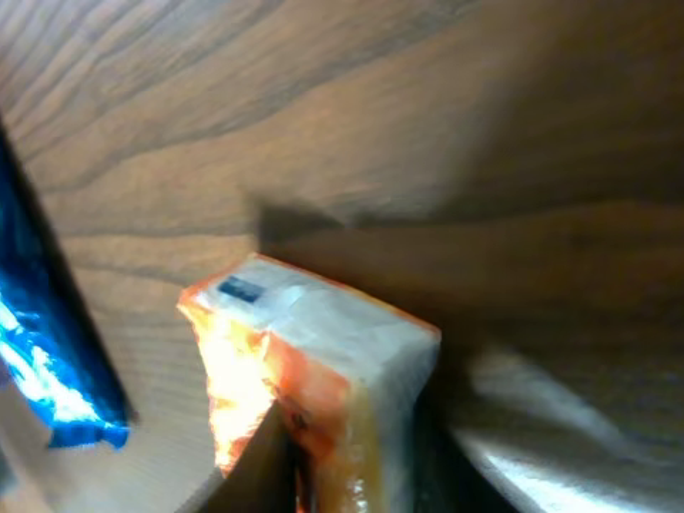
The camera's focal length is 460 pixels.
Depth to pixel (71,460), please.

roughly 33.5 centimetres

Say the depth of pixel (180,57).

roughly 10.6 centimetres

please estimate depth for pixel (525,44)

roughly 6.2 centimetres

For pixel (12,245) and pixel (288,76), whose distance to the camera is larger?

pixel (12,245)

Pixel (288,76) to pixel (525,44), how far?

roughly 4.4 centimetres

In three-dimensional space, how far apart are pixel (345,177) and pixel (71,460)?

roughly 35.6 centimetres

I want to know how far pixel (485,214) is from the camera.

roughly 7.4 centimetres

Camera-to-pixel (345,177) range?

roughly 8.9 centimetres

